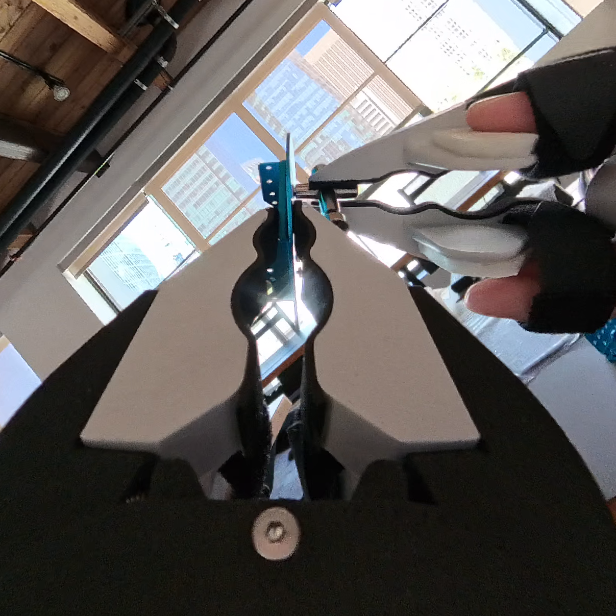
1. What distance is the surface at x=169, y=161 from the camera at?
Approximately 3.72 meters
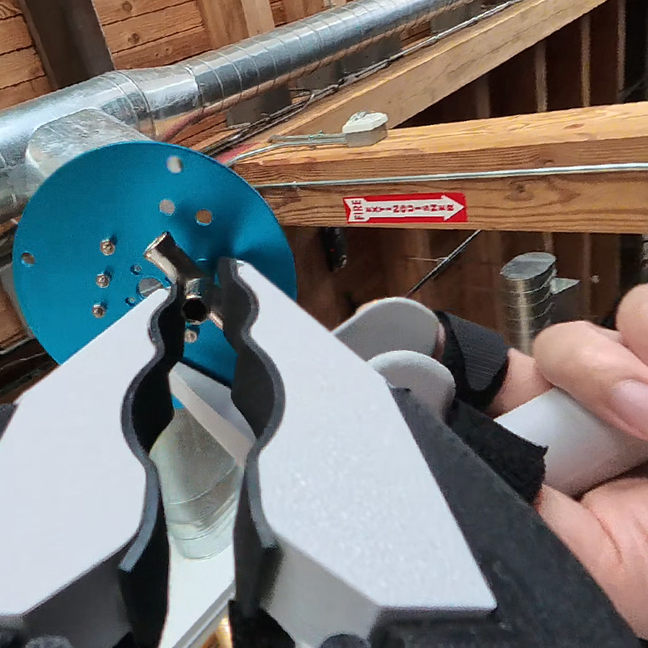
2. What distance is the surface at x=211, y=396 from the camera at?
Approximately 0.16 meters
